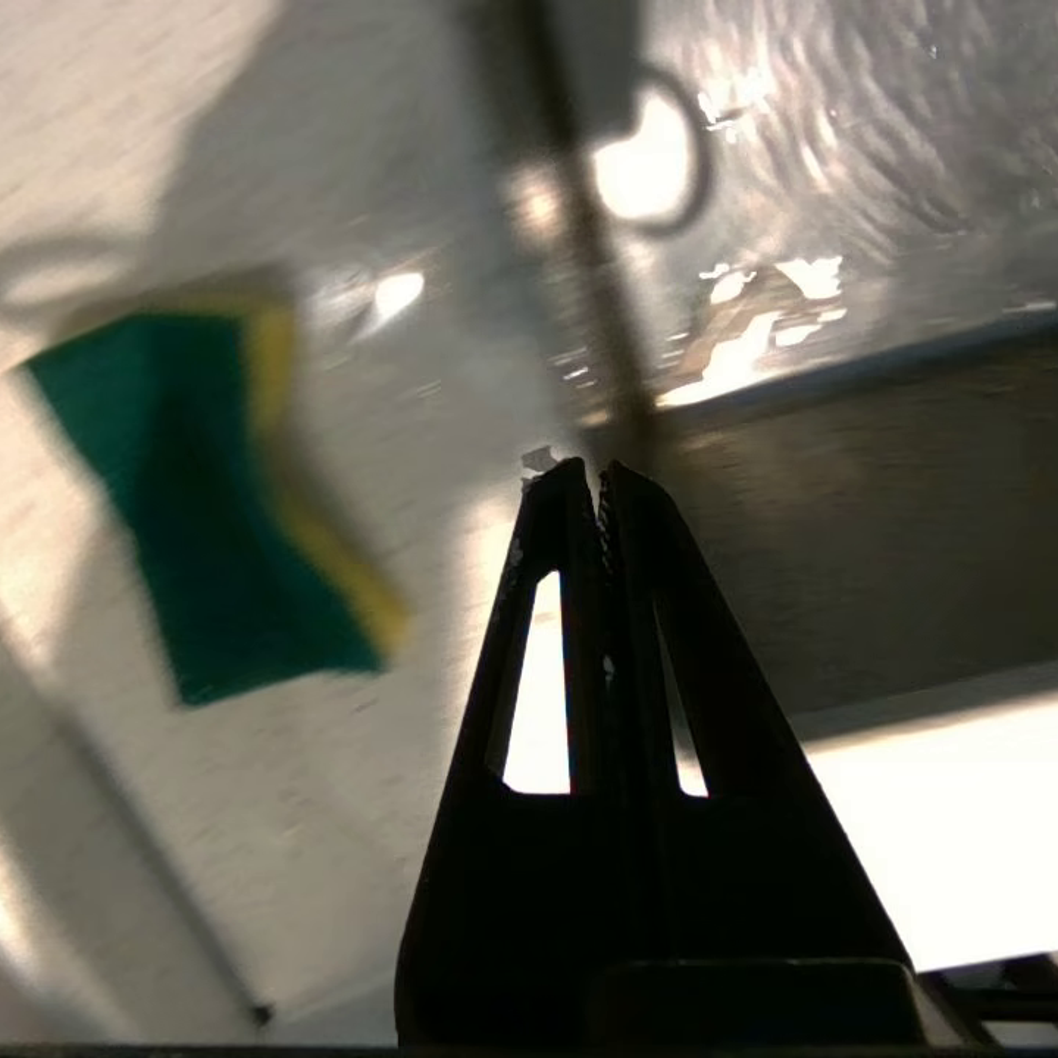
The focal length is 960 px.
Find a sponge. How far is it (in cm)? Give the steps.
Location: (234, 629)
Opposite edges: (147, 311), (288, 677)
Apparent span = sqrt((288 - 147)**2 + (677 - 311)**2) = 392 px
Actual span ~ 9.3 cm
Distance = focal length * actual span / apparent span = 960 * 9.3 / 392 = 22.8 cm
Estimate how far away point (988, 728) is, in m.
0.257
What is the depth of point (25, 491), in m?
0.238
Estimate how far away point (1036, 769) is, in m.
0.265
